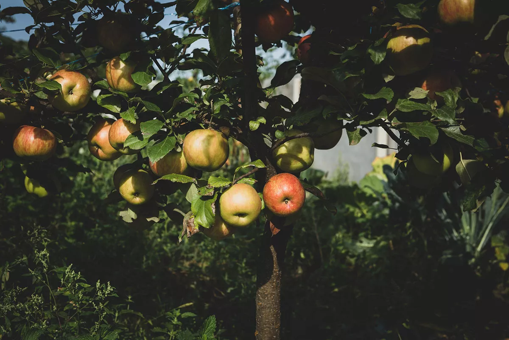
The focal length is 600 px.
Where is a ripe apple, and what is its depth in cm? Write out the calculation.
Location: (409, 50)
Endpoints: (398, 75), (420, 26)
Apparent size = √((420 − 398)² + (75 − 26)²) = 54 px
True size ≈ 8.5 cm
Depth = focal length × true size ÷ apparent size = 600 × 8.5 ÷ 54 = 94.4 cm
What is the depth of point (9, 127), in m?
1.138
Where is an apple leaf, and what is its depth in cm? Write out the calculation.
Location: (177, 178)
Endpoints: (153, 181), (195, 179)
Apparent size = √((195 − 153)² + (181 − 179)²) = 42 px
True size ≈ 6.6 cm
Depth = focal length × true size ÷ apparent size = 600 × 6.6 ÷ 42 = 94.3 cm
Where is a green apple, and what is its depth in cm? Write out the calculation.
Location: (295, 153)
Endpoints: (277, 166), (312, 140)
Apparent size = √((312 − 277)² + (166 − 140)²) = 44 px
True size ≈ 7.5 cm
Depth = focal length × true size ÷ apparent size = 600 × 7.5 ÷ 44 = 102.3 cm
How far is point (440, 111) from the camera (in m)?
0.902
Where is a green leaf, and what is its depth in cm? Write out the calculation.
Location: (219, 35)
Endpoints: (219, 10), (219, 61)
Apparent size = 61 − 10 = 51 px
True size ≈ 7.4 cm
Depth = focal length × true size ÷ apparent size = 600 × 7.4 ÷ 51 = 87.1 cm
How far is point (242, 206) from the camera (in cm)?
93.7
